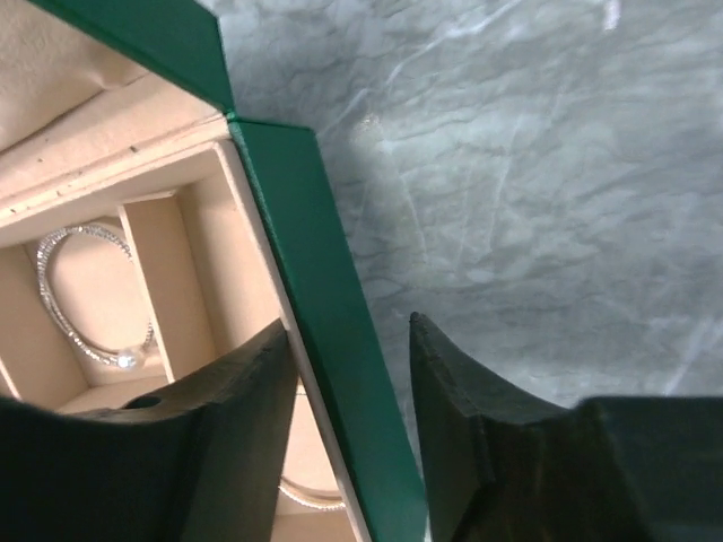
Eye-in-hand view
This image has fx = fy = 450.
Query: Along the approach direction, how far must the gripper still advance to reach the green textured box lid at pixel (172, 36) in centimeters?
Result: 2.1
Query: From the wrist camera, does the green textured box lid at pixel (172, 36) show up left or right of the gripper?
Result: left
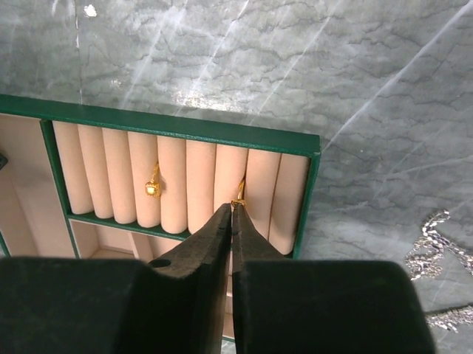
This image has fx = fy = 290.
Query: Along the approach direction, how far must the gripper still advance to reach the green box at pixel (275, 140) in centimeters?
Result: 2.4
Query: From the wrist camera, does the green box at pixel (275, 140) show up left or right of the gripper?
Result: right
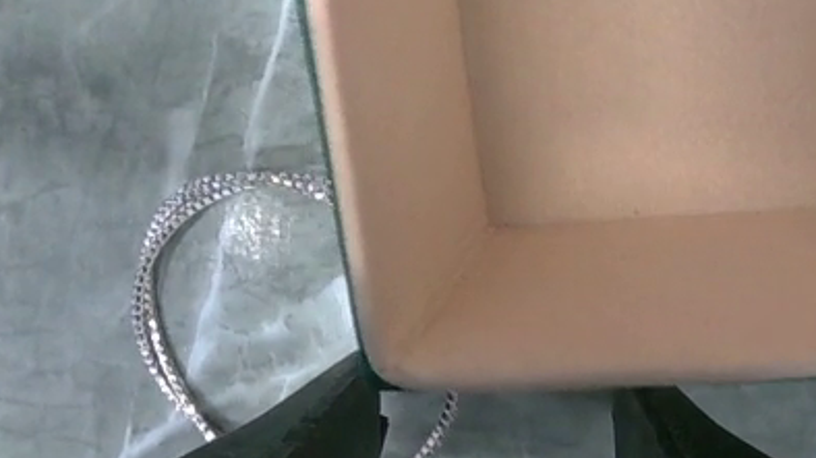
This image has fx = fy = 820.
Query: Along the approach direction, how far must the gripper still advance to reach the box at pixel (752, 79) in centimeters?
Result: 2.6
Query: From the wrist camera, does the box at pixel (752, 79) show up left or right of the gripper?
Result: right
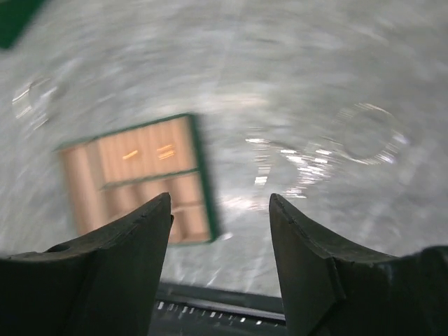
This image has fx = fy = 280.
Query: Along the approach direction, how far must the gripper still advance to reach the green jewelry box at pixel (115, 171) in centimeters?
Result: 14.0
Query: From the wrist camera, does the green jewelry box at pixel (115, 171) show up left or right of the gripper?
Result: left
